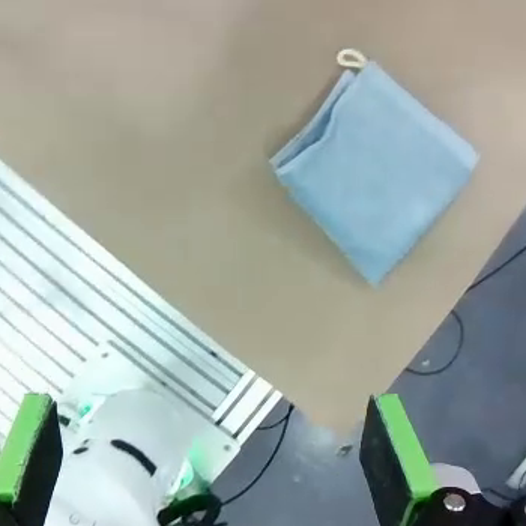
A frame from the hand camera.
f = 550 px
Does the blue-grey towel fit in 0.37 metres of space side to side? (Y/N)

Y

